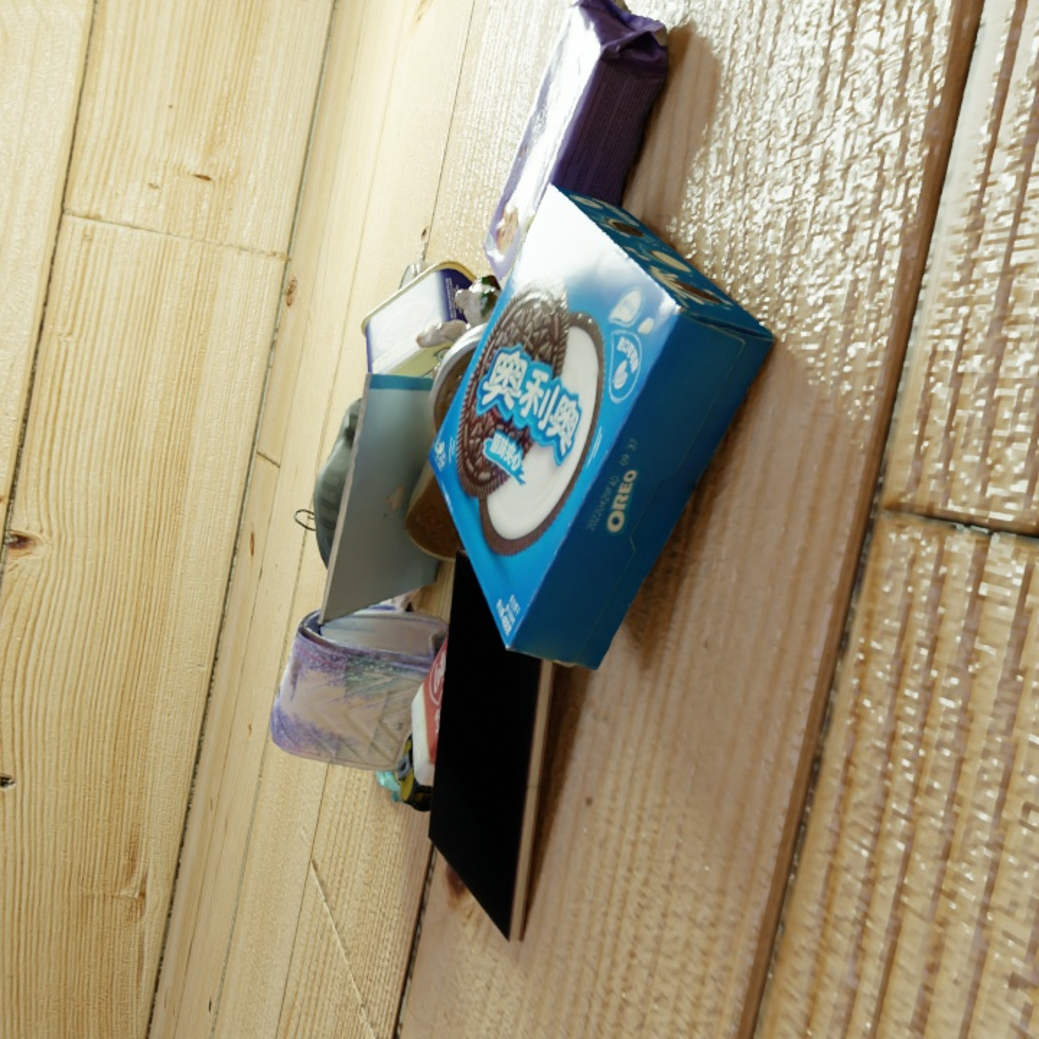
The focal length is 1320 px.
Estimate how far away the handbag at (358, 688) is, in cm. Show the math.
Edges: (379, 604), (329, 763)
Actual size ≈ 13.8 cm
Size in the image = √((379 − 329)² + (763 − 604)²) = 167 px
Distance = focal length × actual size ÷ size in the image = 1320 × 13.8 ÷ 167 = 109.1 cm
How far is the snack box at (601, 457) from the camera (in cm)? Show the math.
Edges: (693, 264), (503, 644)
Actual size ≈ 23.6 cm
Size in the image = √((693 − 503)² + (644 − 264)²) = 425 px
Distance = focal length × actual size ÷ size in the image = 1320 × 23.6 ÷ 425 = 73.3 cm
